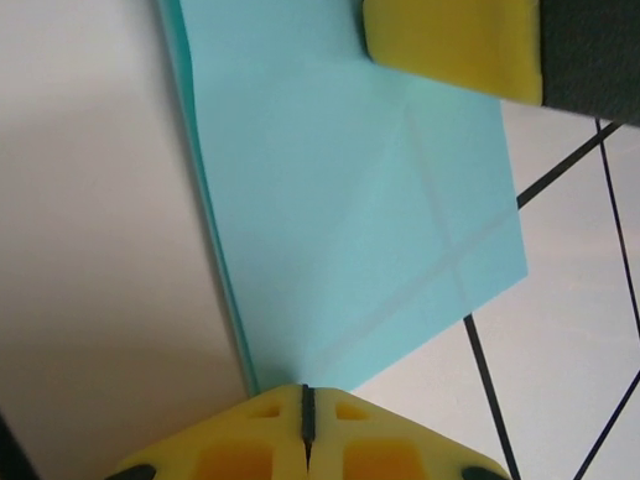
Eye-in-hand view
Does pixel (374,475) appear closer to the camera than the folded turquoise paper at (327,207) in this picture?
Yes

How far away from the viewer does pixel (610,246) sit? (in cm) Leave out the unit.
18.9

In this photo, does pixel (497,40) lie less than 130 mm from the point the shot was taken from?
Yes

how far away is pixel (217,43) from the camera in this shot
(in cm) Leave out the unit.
8.6

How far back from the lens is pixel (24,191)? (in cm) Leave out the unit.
6.7

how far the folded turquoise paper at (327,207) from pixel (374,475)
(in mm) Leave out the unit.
51

